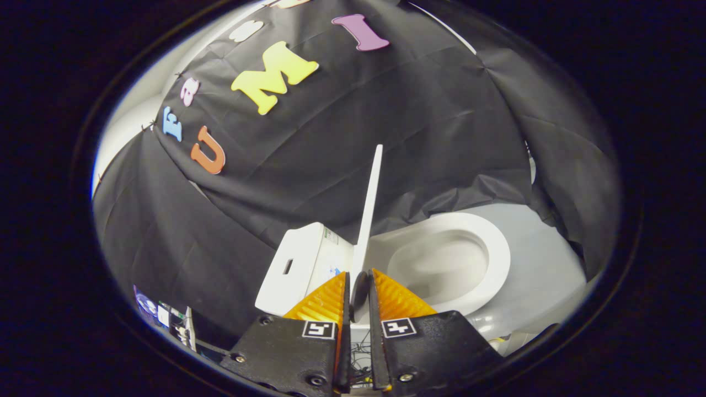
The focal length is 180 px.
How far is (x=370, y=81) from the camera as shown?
24.65 inches

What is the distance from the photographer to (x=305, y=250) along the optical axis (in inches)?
19.50

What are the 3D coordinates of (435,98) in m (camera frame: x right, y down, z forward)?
(0.380, -0.581, 0.666)

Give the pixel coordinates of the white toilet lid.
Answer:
(370, 204)

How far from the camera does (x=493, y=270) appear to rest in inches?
10.62

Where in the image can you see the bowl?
(441,261)

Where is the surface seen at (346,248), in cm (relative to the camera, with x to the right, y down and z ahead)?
(-4.1, 18.6, 58.8)

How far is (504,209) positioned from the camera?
72.7cm

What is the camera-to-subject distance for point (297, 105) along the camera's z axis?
2.308ft

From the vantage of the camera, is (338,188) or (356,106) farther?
(338,188)

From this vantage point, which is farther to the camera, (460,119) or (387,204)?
(387,204)

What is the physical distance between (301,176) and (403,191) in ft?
2.089

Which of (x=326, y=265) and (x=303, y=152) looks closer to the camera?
(x=326, y=265)

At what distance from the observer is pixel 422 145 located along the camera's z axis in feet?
2.847

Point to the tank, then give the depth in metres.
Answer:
(300, 264), 0.452 metres

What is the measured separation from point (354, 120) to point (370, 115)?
0.272 feet

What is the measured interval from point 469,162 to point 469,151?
83 mm

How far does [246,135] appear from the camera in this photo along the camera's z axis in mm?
804

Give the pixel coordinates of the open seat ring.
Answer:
[491, 248]

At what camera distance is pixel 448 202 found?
1.084 metres

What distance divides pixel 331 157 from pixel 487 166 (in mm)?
945
